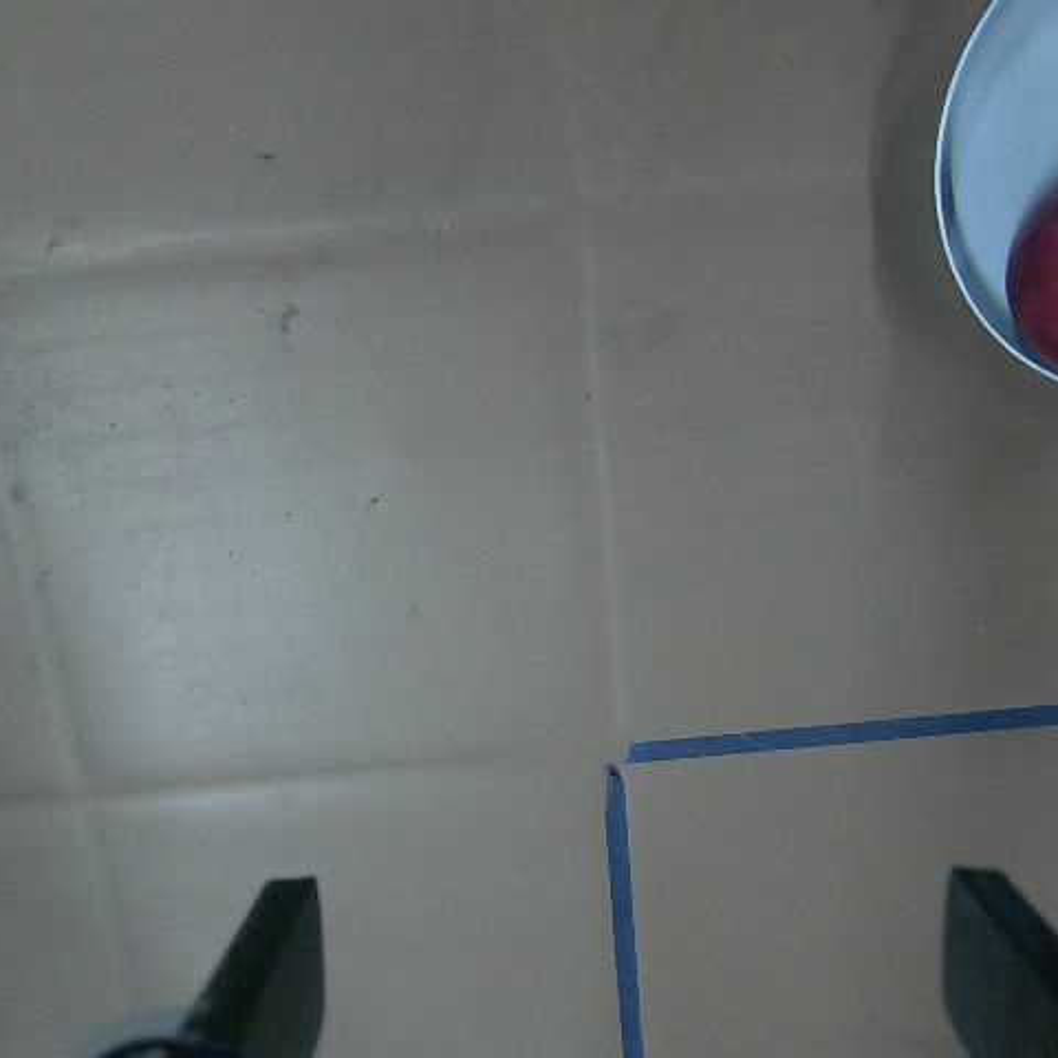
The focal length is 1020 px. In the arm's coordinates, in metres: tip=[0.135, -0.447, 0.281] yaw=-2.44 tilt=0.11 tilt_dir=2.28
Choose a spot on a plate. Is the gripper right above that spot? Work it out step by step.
Plate: at (1034, 115)
Spot straight below the gripper: (580, 528)
Offset right in the picture: about 0.177 m
Offset up in the picture: about 0.162 m
Picture right, in the arm's axes = (cos(yaw), sin(yaw)) = (cos(-2.44), sin(-2.44)) = (-0.764, -0.645)
Picture up, in the arm's axes = (-sin(yaw), cos(yaw)) = (0.645, -0.764)
Move = offset right * picture right + offset up * picture up = 0.177 * (-0.764, -0.645) + 0.162 * (0.645, -0.764) = (-0.031, -0.238) m
New position = tip + move = (0.135, -0.447) + (-0.031, -0.238) = (0.104, -0.685) m
Length of the move = sqrt((-0.031)^2 + (-0.238)^2) = 0.240 m
Lined up (within 0.02 m)? 0.240 >= 0.02, so no
